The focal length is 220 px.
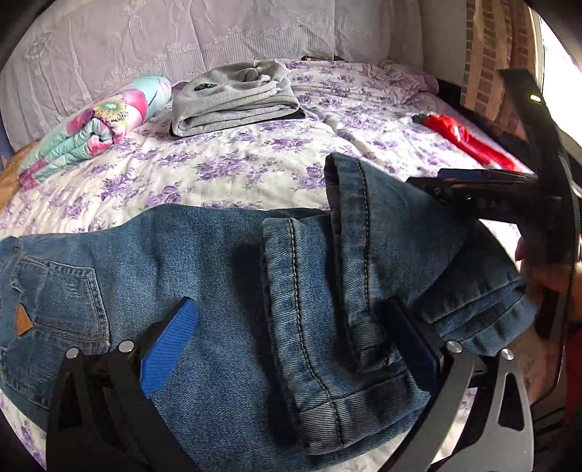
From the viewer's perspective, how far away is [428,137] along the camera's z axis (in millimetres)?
372

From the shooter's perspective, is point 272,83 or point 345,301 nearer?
point 345,301

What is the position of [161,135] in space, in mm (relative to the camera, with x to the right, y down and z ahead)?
(-254, -205, 360)

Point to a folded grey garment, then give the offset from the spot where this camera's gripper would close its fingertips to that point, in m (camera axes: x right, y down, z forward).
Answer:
(232, 97), offset (-0.095, -0.274, 0.187)

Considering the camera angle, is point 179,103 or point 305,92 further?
point 305,92

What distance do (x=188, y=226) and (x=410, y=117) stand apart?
61.4 cm

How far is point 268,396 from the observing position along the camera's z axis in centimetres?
7.9

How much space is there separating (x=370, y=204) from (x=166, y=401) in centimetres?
13.7

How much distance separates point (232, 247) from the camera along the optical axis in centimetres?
11.9

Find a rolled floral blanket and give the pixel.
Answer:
(95, 123)

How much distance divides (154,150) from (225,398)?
37.8 cm

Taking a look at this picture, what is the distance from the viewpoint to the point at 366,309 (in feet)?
0.308

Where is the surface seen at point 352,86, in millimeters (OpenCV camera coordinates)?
(202, -489, 577)

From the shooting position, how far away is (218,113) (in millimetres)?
340

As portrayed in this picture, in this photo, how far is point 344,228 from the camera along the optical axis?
10.6 centimetres

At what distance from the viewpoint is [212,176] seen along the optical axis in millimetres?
241

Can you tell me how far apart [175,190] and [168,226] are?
0.390ft

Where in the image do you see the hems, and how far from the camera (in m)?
[309, 326], 0.093 m

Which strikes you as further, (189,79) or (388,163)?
(189,79)

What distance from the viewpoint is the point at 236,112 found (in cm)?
35.2
